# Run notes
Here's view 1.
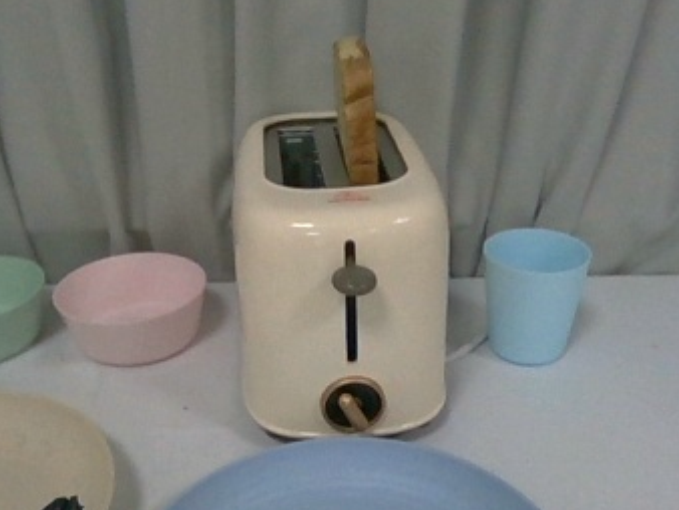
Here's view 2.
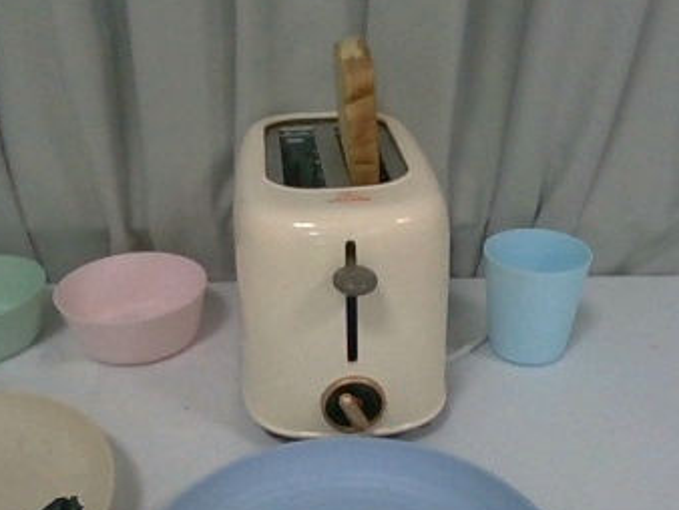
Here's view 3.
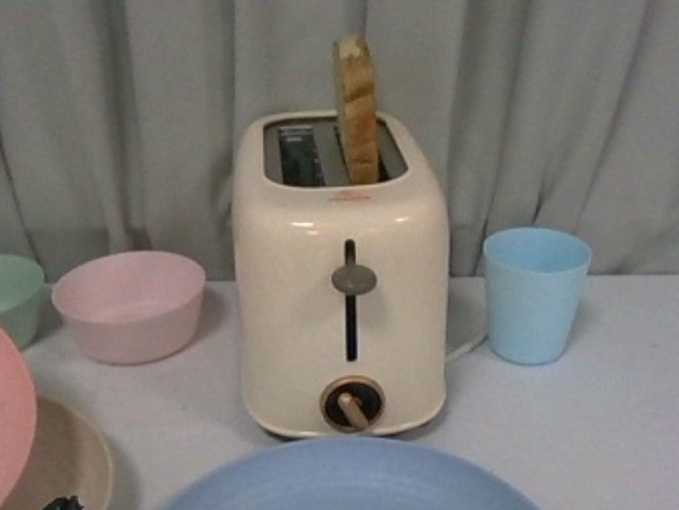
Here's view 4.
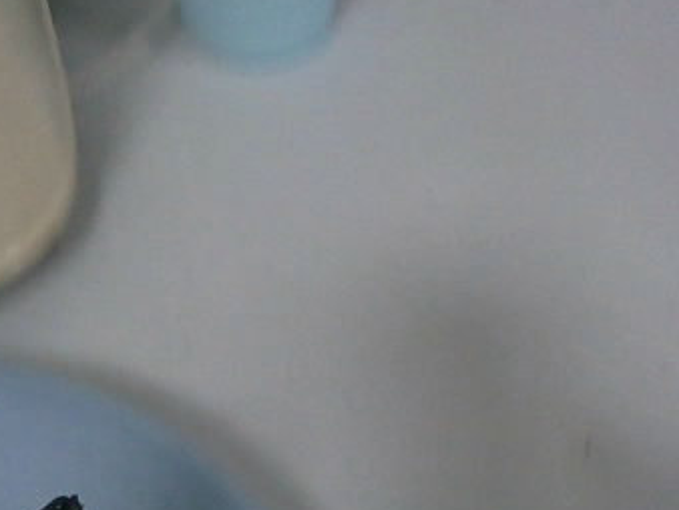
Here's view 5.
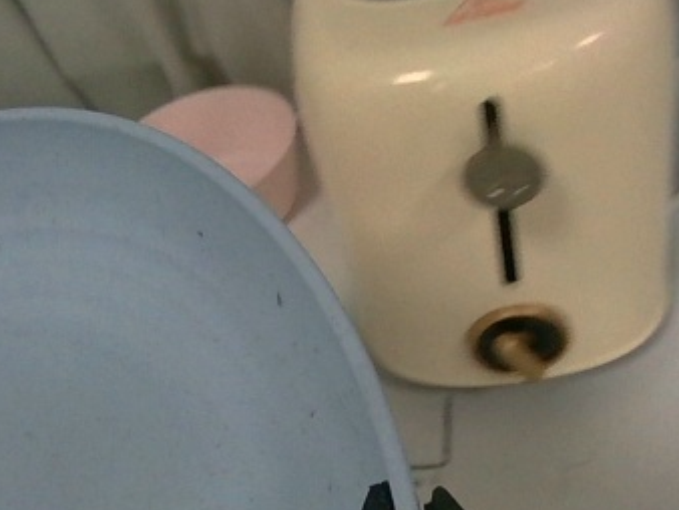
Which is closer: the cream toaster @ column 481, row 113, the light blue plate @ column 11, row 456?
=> The light blue plate
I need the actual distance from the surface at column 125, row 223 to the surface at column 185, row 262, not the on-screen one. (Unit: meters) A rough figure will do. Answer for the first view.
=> Around 0.06 m
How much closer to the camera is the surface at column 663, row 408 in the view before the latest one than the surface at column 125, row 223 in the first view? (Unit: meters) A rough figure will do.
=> 0.46 m
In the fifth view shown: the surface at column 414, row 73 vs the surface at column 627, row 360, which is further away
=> The surface at column 627, row 360
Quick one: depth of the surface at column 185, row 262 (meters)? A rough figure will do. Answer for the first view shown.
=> Around 0.66 m
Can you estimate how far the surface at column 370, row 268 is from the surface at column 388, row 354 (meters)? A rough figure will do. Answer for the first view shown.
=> Around 0.06 m
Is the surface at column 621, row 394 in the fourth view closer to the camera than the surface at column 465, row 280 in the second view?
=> Yes
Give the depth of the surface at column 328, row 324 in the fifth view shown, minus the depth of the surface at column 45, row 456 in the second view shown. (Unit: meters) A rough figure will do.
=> -0.40 m
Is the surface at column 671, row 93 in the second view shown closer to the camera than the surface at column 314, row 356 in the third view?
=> No
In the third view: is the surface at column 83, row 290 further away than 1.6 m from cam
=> No
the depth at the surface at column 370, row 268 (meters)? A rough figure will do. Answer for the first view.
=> Around 0.45 m
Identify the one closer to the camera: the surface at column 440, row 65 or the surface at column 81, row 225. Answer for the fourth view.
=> The surface at column 81, row 225
